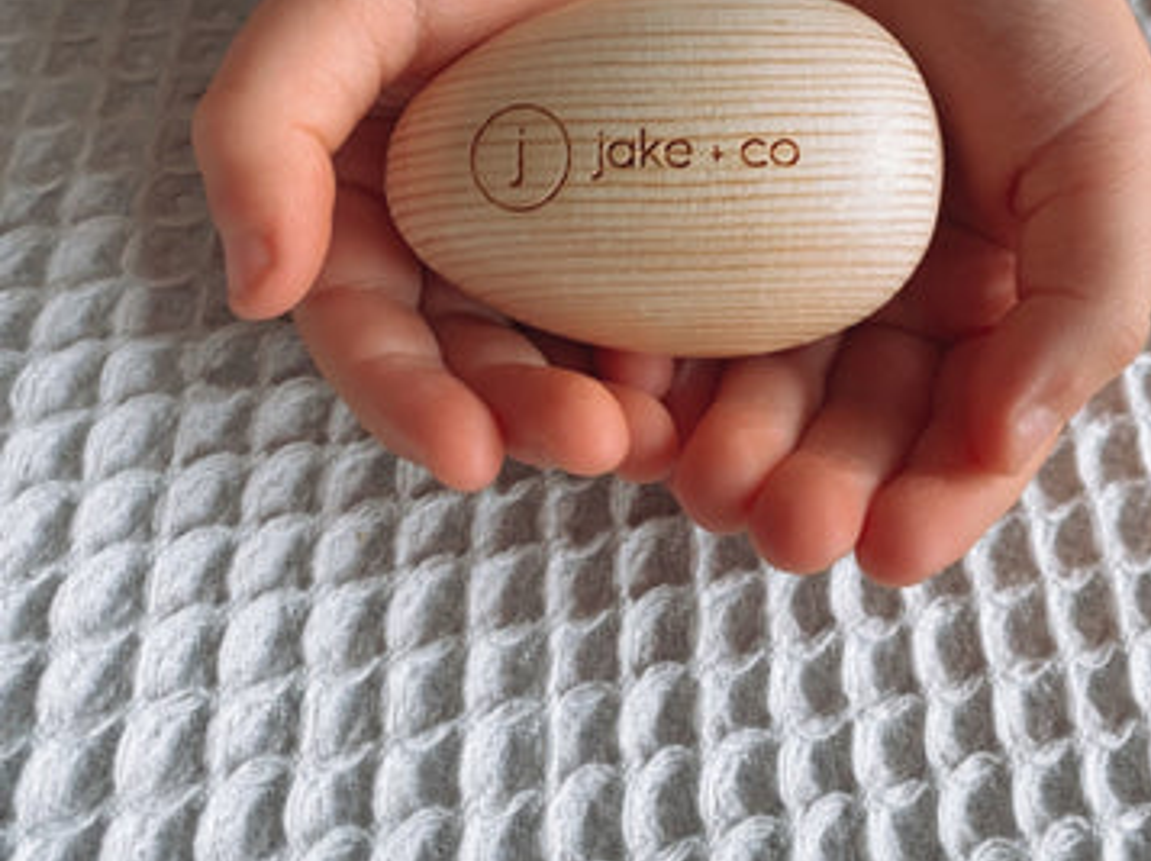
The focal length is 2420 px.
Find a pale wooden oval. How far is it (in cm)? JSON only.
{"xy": [678, 169], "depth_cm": 30.7}
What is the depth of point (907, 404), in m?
0.314
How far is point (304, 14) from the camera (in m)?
0.310
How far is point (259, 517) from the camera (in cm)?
30.7
